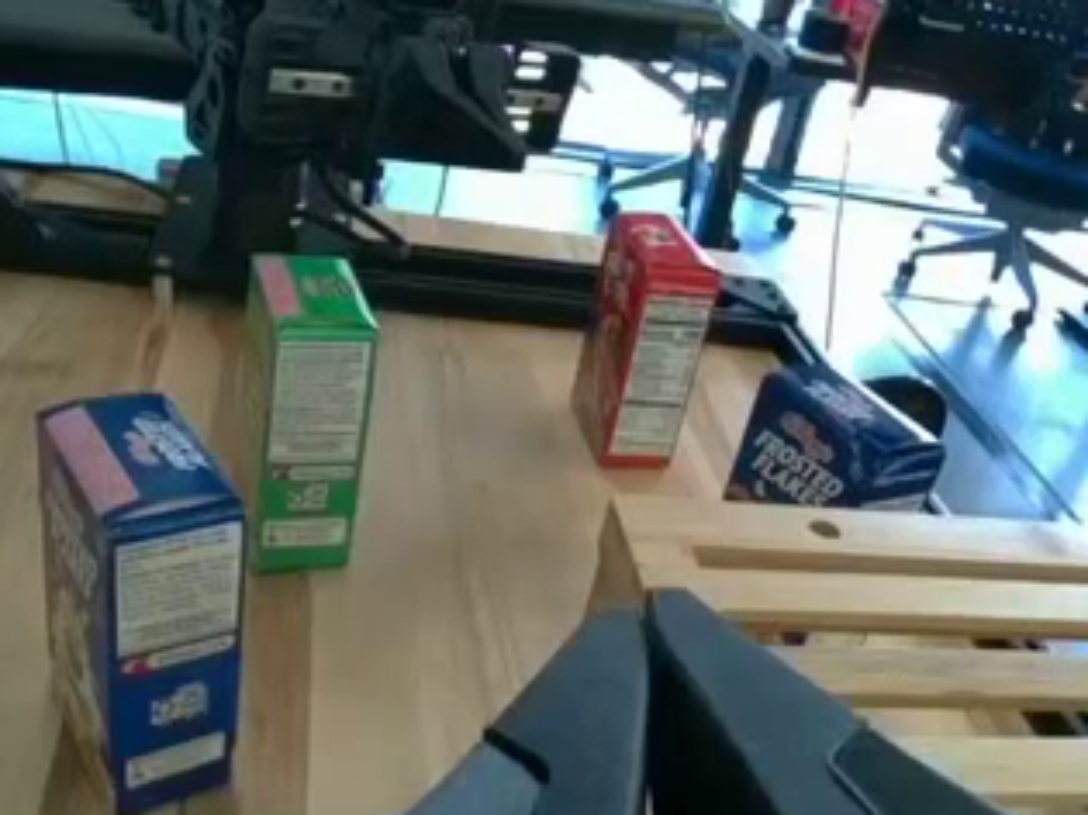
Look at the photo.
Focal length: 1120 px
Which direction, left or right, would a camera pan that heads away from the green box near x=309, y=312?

right

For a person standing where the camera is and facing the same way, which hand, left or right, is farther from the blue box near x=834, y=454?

left

